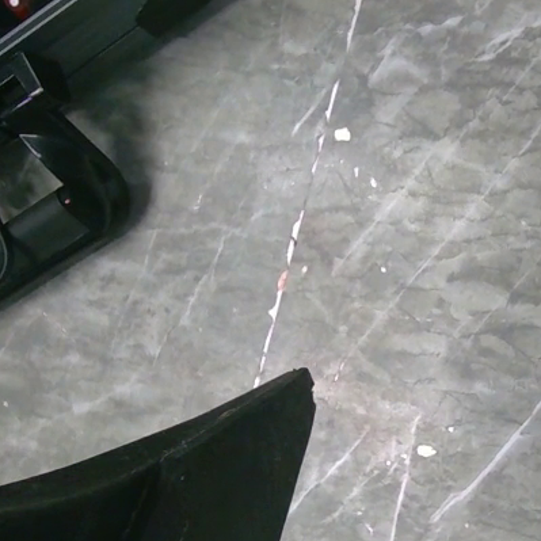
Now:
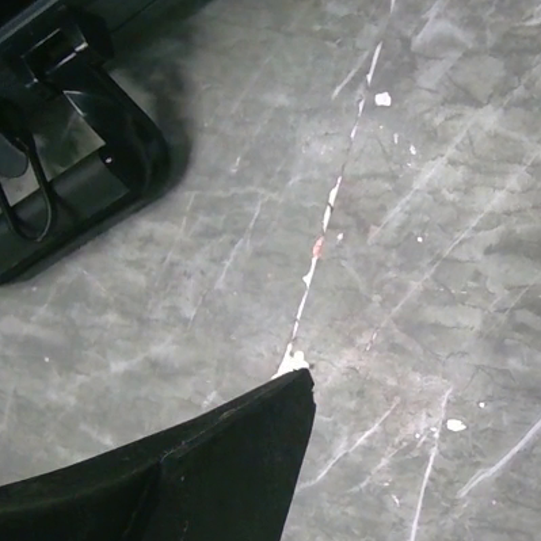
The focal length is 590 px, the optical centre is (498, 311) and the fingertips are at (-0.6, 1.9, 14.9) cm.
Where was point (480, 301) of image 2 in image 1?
[445, 328]
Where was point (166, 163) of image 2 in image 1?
[126, 202]
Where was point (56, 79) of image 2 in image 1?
[11, 123]
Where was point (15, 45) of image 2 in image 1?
out of view
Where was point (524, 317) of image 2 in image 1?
[488, 342]
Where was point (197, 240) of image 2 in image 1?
[160, 278]
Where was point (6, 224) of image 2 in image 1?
out of view
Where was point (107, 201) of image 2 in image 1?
[66, 241]
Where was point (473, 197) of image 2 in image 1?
[434, 226]
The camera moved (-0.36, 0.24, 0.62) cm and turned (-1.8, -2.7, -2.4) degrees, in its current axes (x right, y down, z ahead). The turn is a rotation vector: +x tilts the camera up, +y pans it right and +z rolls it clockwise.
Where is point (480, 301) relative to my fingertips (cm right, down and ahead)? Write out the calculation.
Match in image 1: (445, 328)
Lens distortion: small
Corrected for the turn = (445, 328) rotated by (1.8, 2.7, 2.4) degrees = (473, 308)
Parallax in x = 473 - 480 = -7 px, too small to triangulate
Depth ~ 25.1 cm
Right of the camera = (x - centre x) * depth / focal length = (480 - 498) * 25.1 / 590 = -0.8 cm
Down from the camera = (y - centre y) * depth / focal length = (301 - 311) * 25.1 / 590 = -0.4 cm
Offset = (right, down, depth) - fingertips = (-0.8, -0.4, 25.1) - (-0.6, 1.9, 14.9) = (-0.2, -2.3, 10.2) cm
Is that point where the fingertips would close? no
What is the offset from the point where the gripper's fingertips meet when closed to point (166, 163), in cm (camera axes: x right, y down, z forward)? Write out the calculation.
Match in image 1: (126, 202)
Lens distortion: small
Corrected for the turn = (126, 202) rotated by (1.8, 2.7, 2.4) degrees = (167, 171)
Parallax in y = 171 - 163 = 8 px, too small to triangulate
Depth ~ 26.2 cm
Right of the camera ~ -14.9 cm
Down from the camera ~ -6.7 cm
Offset = (right, down, depth) - fingertips = (-14.9, -6.7, 26.2) - (-0.6, 1.9, 14.9) = (-14.3, -8.6, 11.3) cm
Is that point where the fingertips would close? no
